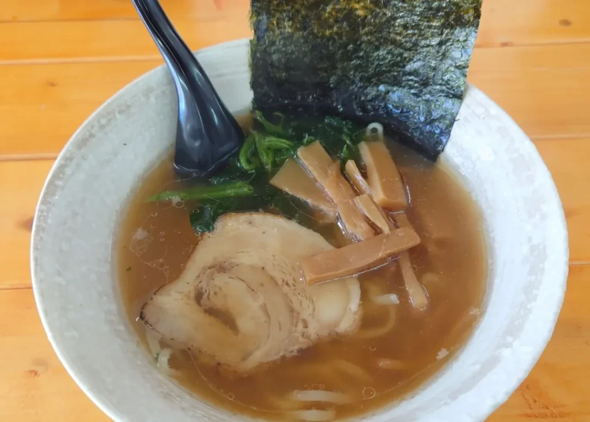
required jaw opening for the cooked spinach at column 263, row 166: 48 mm
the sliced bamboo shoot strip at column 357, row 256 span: 46 mm
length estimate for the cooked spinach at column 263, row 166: 94 mm
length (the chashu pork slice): 83 mm
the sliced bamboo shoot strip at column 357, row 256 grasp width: 11 mm
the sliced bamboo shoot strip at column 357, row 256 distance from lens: 234 mm
